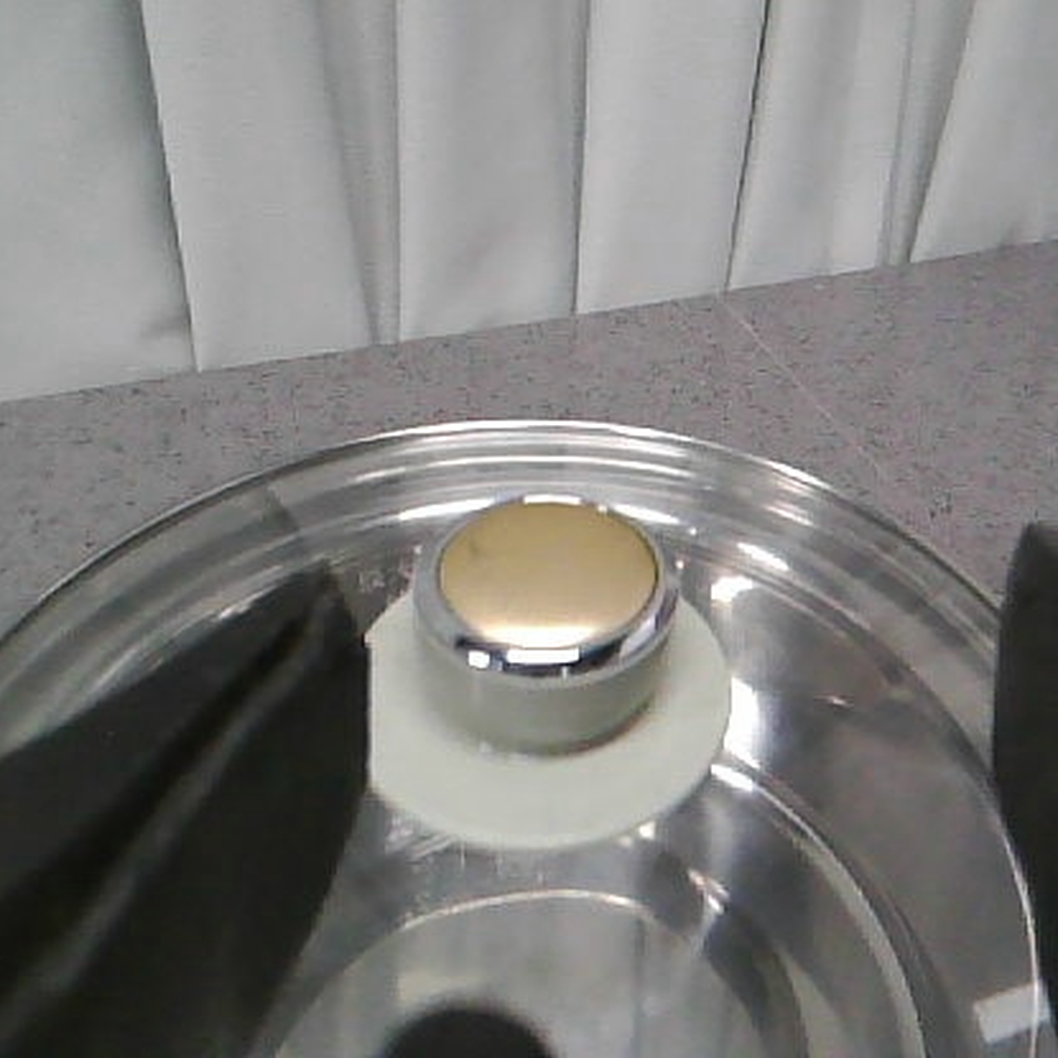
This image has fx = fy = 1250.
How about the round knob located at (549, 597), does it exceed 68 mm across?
No

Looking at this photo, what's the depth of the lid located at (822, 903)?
28.8 cm or so.

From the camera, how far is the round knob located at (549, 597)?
Somewhere near 20.8 cm.

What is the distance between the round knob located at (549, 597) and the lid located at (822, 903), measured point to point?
My estimate is 12.7 cm.

